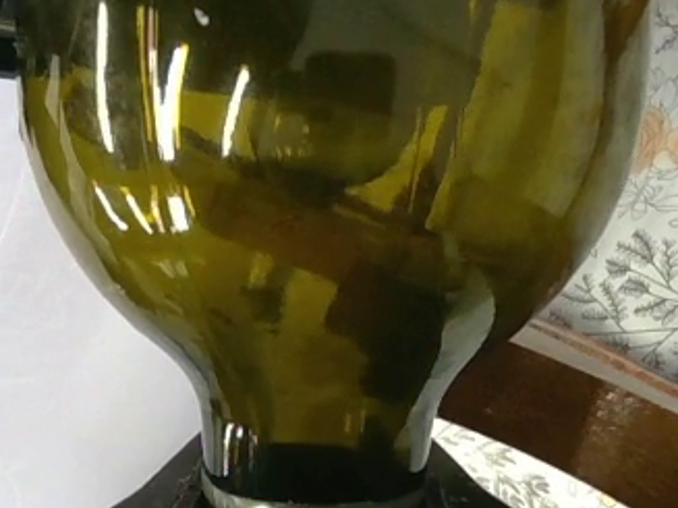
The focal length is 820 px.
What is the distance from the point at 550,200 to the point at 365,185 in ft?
0.077

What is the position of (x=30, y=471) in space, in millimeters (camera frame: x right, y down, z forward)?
(-277, 194, 702)

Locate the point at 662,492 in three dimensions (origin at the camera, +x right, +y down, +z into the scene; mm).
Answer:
(44, 33, 109)

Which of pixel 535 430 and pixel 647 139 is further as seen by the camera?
pixel 647 139

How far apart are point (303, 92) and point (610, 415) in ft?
0.219

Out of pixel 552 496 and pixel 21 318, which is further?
pixel 21 318

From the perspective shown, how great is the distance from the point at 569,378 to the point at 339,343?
1.68 inches

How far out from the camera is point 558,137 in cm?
9.0

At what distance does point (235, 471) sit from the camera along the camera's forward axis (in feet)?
0.332

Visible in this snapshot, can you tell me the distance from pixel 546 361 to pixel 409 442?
1.07 inches

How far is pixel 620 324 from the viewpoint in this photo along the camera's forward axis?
409 millimetres

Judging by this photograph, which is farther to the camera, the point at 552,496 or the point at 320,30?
the point at 552,496

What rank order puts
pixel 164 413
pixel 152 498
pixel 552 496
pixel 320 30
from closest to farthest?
pixel 320 30 < pixel 152 498 < pixel 552 496 < pixel 164 413

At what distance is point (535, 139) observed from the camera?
0.089 meters

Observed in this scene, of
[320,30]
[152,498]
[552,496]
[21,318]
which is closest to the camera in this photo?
[320,30]

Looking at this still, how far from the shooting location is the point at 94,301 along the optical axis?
67.9cm

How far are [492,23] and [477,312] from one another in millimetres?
32

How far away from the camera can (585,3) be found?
8.9 cm

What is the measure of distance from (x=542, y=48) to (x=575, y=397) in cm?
5.3

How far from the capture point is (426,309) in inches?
3.59

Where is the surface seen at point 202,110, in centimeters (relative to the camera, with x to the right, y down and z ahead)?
(-1.4, -1.4, 8.1)

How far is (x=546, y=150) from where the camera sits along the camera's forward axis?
3.55 inches

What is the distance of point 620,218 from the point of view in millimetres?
432
